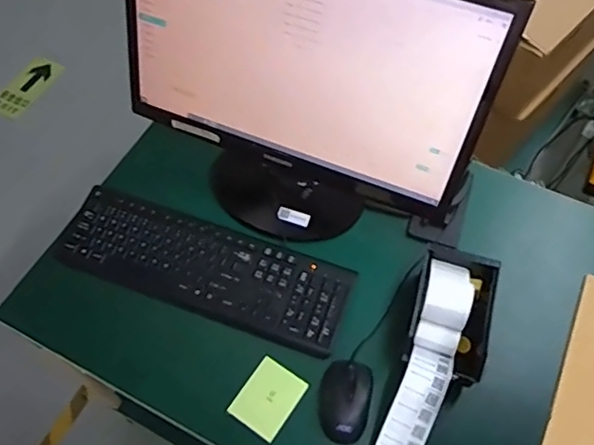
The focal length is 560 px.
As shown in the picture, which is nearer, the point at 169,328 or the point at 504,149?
the point at 169,328

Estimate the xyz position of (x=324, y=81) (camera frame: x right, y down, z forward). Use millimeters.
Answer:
(37, -192, 763)

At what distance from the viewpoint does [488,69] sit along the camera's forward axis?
0.646 metres

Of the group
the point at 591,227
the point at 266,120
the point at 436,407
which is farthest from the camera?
the point at 591,227

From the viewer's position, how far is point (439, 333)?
0.781 meters

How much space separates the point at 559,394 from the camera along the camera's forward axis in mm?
490

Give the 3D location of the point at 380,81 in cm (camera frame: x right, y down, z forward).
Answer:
(10.8, -18.3, 72.8)

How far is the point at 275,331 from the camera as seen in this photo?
2.676 ft

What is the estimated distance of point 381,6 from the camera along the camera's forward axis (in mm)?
663

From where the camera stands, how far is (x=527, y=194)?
0.960 meters

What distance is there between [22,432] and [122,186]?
0.905 meters

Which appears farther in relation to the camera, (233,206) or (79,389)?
(79,389)

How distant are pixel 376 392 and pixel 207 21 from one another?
0.569 metres

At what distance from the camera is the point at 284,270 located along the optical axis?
0.849 meters

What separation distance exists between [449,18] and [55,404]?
1.428m

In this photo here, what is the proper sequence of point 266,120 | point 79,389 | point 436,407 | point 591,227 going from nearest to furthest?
1. point 436,407
2. point 266,120
3. point 591,227
4. point 79,389

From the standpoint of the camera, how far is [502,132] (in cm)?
156.9

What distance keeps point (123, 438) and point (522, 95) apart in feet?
4.669

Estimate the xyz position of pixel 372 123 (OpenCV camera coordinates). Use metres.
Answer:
(0.104, -0.134, 0.769)

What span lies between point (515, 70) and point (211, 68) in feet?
2.886

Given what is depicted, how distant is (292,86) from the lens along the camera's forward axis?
0.790 metres

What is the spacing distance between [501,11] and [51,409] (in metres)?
1.480

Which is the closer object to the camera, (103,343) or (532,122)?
(103,343)
